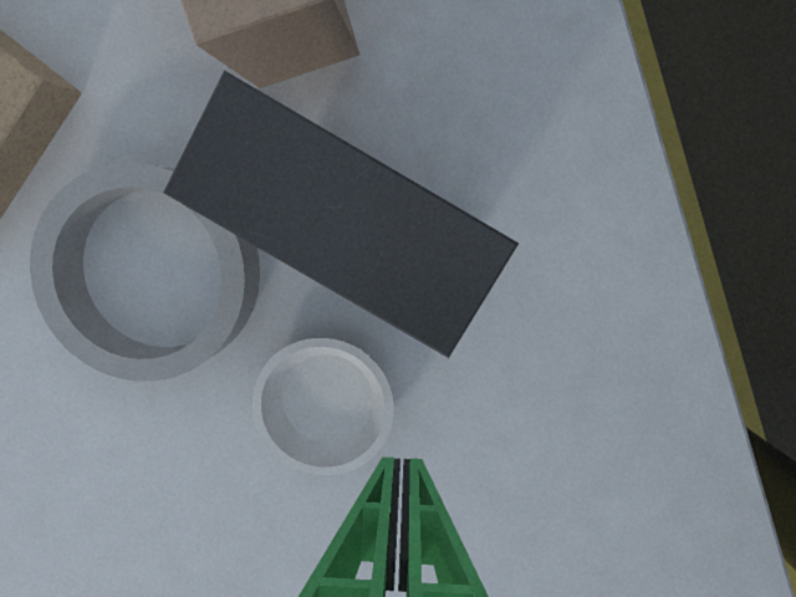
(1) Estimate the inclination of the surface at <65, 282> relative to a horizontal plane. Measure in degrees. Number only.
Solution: 90
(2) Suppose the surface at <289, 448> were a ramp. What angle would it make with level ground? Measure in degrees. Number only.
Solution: 65
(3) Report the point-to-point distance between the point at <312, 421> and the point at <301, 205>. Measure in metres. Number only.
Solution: 0.161
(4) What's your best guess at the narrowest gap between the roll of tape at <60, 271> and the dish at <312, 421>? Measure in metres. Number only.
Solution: 0.020
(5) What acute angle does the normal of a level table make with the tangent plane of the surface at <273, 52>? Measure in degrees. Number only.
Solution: 0
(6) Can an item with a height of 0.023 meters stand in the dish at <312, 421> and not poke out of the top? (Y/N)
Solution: N.
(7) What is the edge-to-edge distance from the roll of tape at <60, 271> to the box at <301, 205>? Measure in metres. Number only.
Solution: 0.020
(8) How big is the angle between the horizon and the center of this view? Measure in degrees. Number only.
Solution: 81
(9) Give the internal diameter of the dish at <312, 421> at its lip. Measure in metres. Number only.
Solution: 0.057
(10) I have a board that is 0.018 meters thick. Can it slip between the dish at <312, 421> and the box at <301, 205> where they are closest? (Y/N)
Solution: Y.
